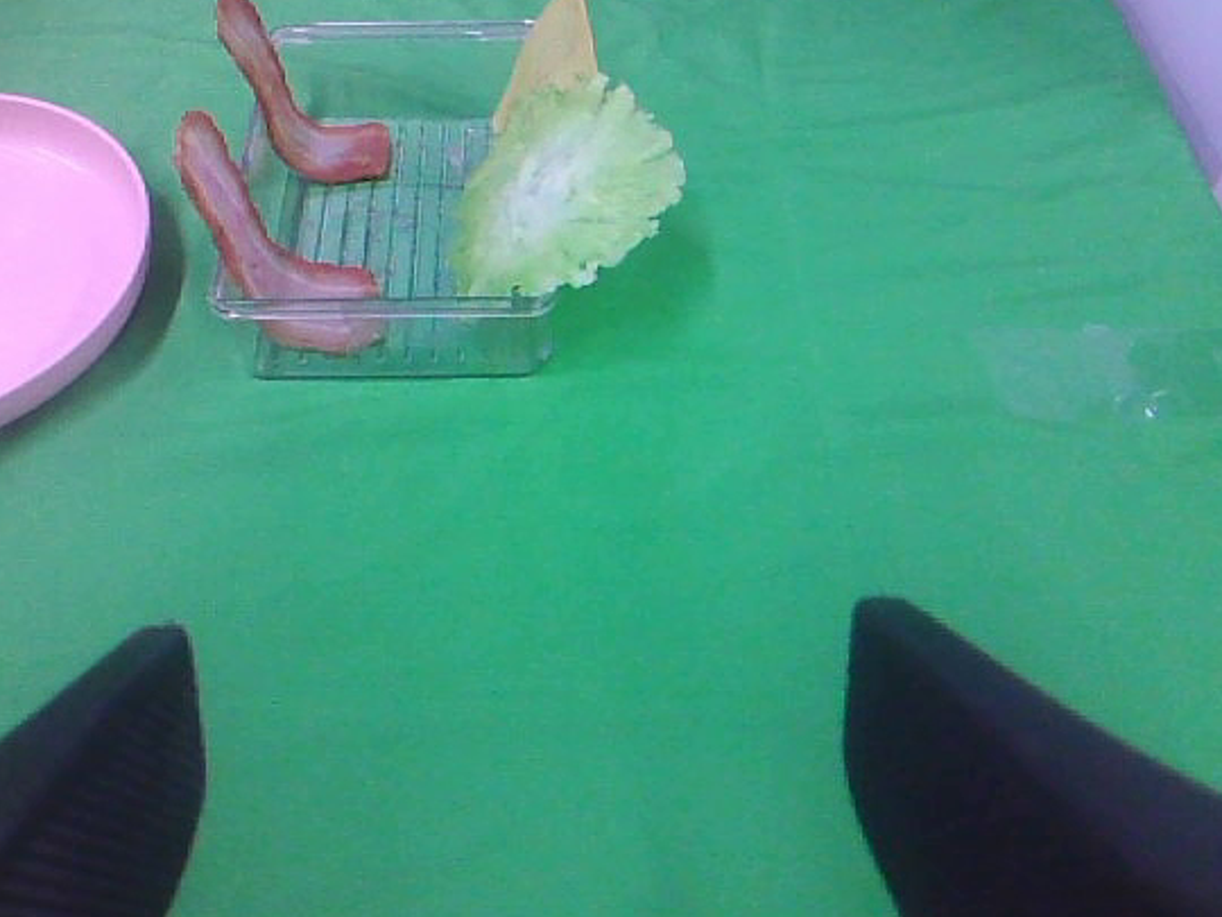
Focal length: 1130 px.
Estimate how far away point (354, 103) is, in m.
0.571
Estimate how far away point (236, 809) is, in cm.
34.8
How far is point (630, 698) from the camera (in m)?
0.368
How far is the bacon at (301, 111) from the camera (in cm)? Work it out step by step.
Physical size ≈ 9.5 cm
Edges: (218, 31), (369, 177)
Size in the image = √((369 - 218)² + (177 - 31)²) = 210 px
Depth = focal length × physical size / size in the image = 1130 × 9.5 / 210 = 51.1 cm
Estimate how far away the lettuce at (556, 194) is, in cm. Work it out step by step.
Physical size ≈ 10.4 cm
Edges: (457, 284), (648, 113)
Size in the image = √((648 - 457)² + (284 - 113)²) = 256 px
Depth = focal length × physical size / size in the image = 1130 × 10.4 / 256 = 45.9 cm
